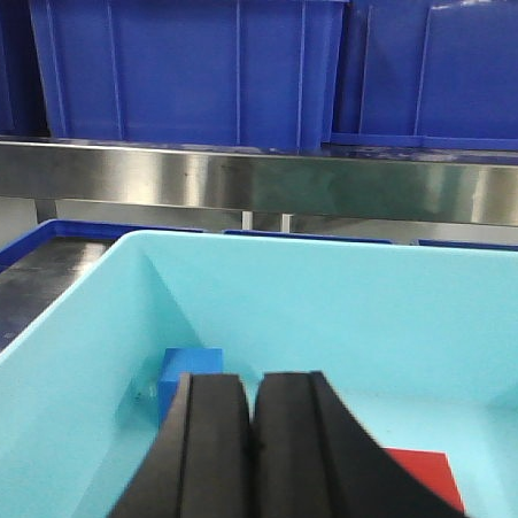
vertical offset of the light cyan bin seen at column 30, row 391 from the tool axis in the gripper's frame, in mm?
down 67
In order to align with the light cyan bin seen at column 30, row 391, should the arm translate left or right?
left
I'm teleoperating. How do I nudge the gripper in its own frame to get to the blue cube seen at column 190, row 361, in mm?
left 33 / down 104 / forward 184
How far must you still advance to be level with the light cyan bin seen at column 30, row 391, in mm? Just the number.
101
